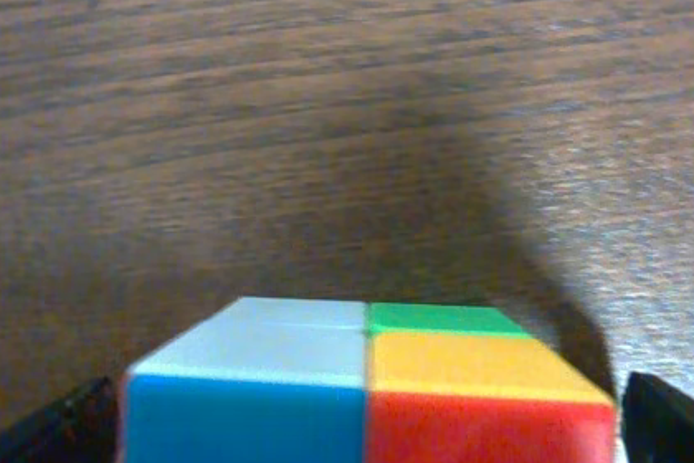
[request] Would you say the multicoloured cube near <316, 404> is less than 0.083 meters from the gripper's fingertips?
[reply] Yep.
